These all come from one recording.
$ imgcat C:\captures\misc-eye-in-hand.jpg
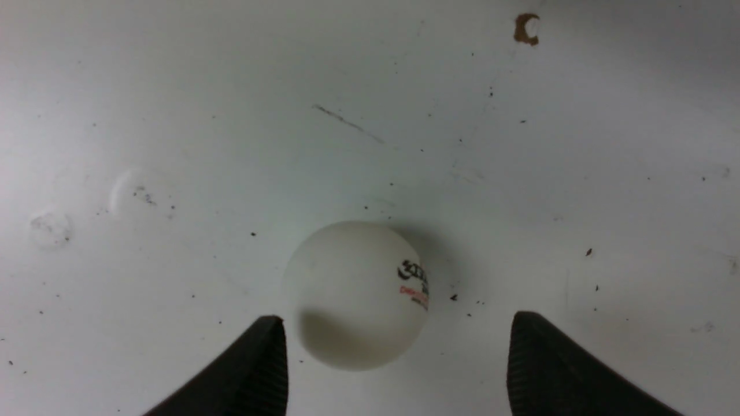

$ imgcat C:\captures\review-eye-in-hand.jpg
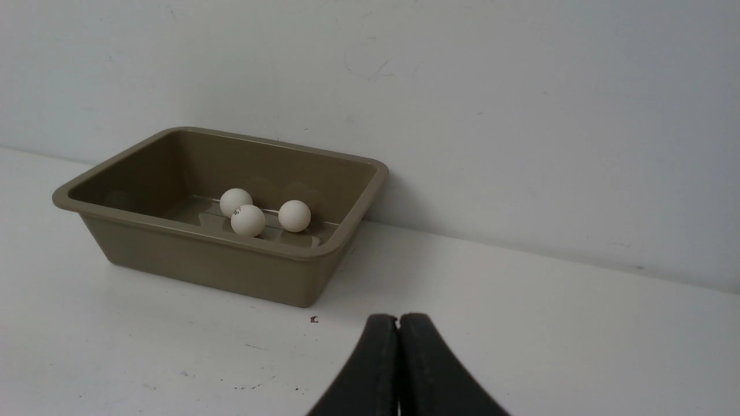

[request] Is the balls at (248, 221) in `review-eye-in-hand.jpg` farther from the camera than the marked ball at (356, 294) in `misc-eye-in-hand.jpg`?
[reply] yes
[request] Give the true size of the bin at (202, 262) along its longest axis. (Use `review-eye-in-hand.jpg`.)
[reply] ~31.0 centimeters
